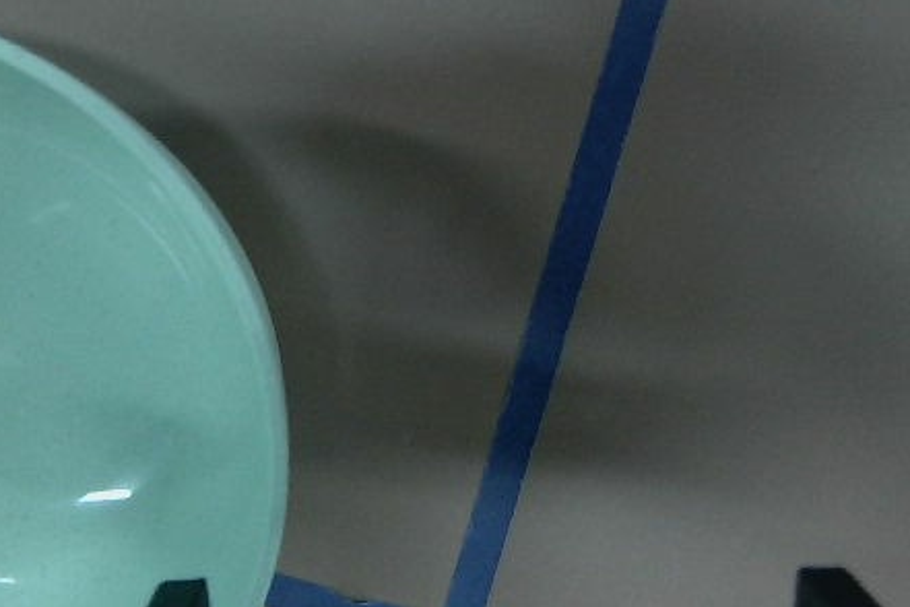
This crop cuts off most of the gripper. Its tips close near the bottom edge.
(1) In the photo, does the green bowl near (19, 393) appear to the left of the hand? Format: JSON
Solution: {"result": true}
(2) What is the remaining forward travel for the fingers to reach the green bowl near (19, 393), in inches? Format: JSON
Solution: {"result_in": 2.4}
